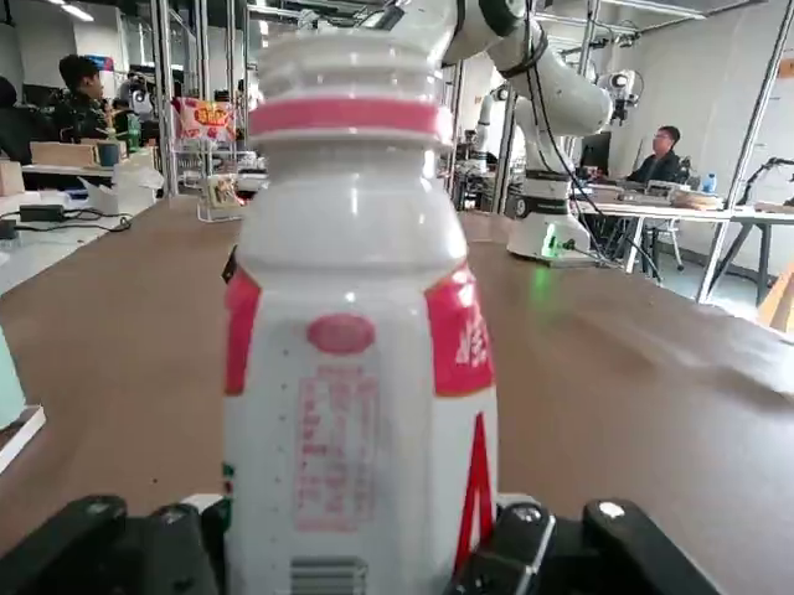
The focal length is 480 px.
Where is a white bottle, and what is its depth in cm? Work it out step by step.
Position in the image: (360, 467)
Endpoints: (231, 312), (479, 312)
Size in pixels = 479 − 231 = 248 px
True size ≈ 4.7 cm
Distance = focal length × true size / size in pixels = 480 × 4.7 / 248 = 9.1 cm
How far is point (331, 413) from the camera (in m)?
0.084
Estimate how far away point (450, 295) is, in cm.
8.9
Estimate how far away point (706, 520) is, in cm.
36.6
